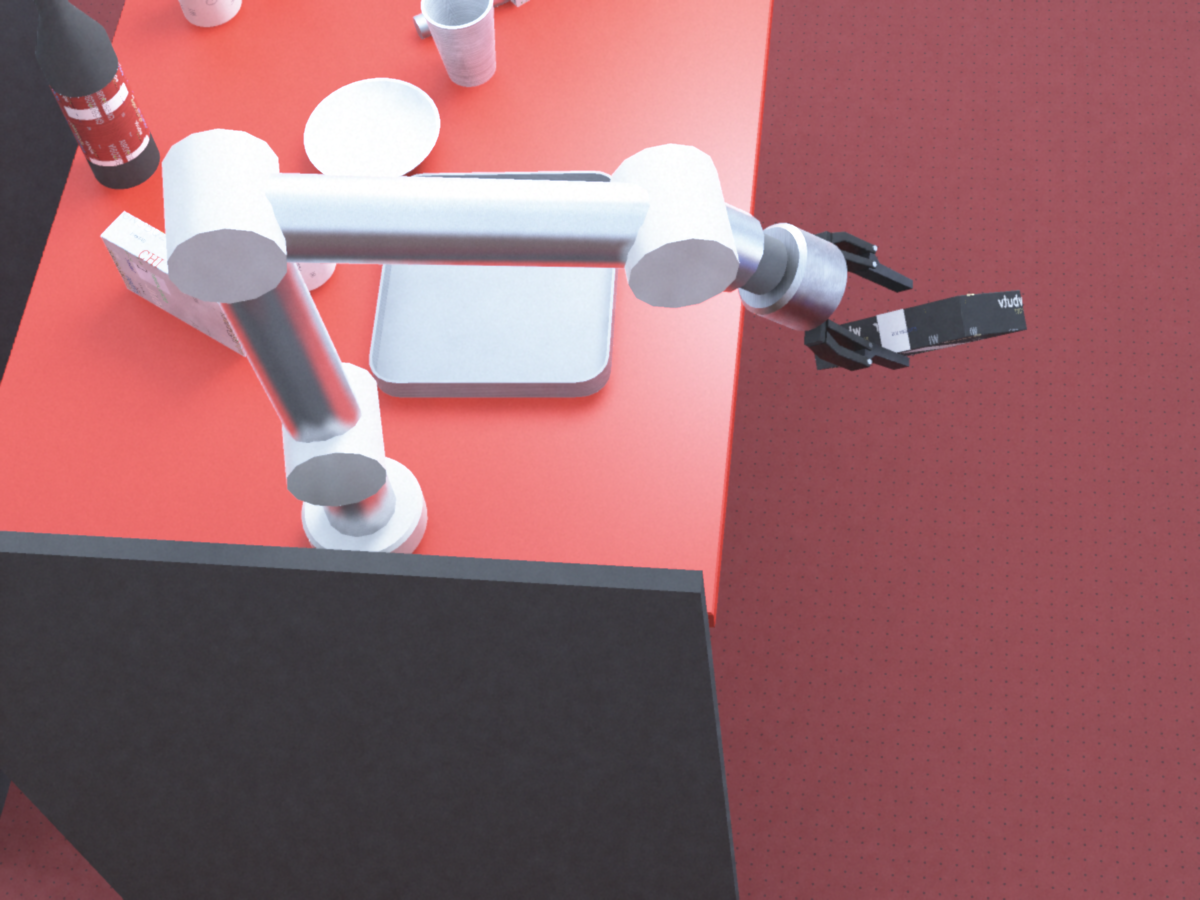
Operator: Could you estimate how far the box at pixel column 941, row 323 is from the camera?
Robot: The distance between the lens and the box at pixel column 941, row 323 is 1.67 meters.
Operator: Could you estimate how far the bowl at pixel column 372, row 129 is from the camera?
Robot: The estimated depth of the bowl at pixel column 372, row 129 from the camera is 2.13 meters.
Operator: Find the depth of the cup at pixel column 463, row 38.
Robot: The camera sees the cup at pixel column 463, row 38 at a depth of 2.08 meters.
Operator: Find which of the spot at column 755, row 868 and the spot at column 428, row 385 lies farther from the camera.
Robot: Of the pair the spot at column 755, row 868 and the spot at column 428, row 385, the one farther out is the spot at column 755, row 868.
